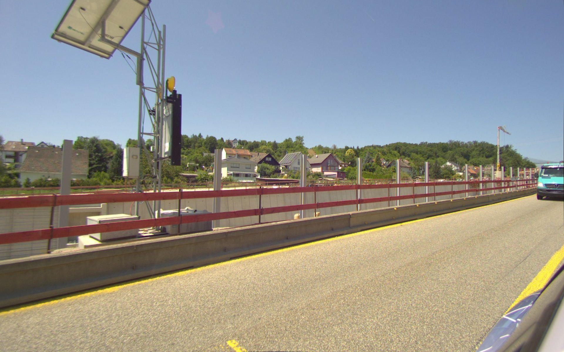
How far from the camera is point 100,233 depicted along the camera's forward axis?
2680cm

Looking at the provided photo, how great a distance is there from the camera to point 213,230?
3460 centimetres

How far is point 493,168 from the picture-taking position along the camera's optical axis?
3765 centimetres

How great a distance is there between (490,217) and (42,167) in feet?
208

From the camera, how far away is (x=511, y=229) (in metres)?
7.93

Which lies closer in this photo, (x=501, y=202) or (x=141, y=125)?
(x=141, y=125)

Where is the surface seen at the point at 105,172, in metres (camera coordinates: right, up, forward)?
(-39.64, 0.12, 66.68)

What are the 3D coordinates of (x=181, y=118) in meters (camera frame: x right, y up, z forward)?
(-2.11, 1.15, 6.36)

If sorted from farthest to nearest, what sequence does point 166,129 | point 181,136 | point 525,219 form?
point 525,219, point 166,129, point 181,136

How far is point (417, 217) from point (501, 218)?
9.21 ft

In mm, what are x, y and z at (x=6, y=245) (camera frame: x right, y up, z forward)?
(-21429, -5507, 23004)

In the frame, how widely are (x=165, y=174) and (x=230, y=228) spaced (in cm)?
3039

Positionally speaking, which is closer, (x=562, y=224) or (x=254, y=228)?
(x=562, y=224)

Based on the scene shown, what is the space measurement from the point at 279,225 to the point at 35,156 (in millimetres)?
48228

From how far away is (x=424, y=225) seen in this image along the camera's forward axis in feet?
28.0

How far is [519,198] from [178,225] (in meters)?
29.8

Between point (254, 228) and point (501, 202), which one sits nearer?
point (501, 202)

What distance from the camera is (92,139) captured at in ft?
221

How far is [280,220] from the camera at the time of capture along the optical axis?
41664 millimetres

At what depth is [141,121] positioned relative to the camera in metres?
6.49

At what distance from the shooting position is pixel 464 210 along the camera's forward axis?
12039mm

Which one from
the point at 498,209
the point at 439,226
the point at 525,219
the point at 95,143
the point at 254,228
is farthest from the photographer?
the point at 95,143

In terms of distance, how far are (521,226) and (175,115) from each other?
385 inches
